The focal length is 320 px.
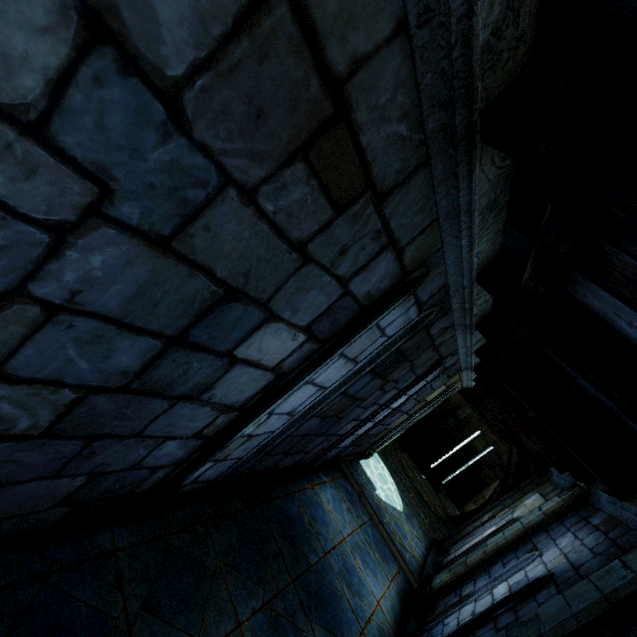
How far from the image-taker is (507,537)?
20.8 ft

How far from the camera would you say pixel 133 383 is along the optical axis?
1.87 m

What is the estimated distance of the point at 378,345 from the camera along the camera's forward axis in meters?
3.58

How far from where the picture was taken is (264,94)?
3.70 feet

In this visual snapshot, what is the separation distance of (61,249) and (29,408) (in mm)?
980

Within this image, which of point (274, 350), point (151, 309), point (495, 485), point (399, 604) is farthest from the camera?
point (495, 485)

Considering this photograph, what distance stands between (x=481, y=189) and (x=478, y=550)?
7.64 metres

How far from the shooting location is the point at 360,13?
1104mm

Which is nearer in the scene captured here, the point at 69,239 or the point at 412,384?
the point at 69,239

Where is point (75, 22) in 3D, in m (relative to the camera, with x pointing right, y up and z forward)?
(-0.61, 0.74, 0.79)

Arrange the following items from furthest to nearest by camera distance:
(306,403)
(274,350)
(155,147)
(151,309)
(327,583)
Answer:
(327,583)
(306,403)
(274,350)
(151,309)
(155,147)

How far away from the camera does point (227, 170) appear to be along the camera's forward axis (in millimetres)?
1267

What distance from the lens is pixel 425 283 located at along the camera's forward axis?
9.86 ft

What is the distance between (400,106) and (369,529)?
803 cm

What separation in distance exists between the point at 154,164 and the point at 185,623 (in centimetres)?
383

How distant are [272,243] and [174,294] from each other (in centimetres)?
55

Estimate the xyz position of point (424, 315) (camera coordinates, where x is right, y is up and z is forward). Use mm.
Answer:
(1235, 41, 3711)

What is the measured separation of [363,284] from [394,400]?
4350 mm

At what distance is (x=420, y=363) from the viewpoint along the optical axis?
5.16 meters

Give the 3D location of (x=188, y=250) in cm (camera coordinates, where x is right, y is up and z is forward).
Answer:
(-58, 30, 142)

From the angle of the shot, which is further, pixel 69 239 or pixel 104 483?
pixel 104 483

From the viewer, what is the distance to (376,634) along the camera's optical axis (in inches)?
193
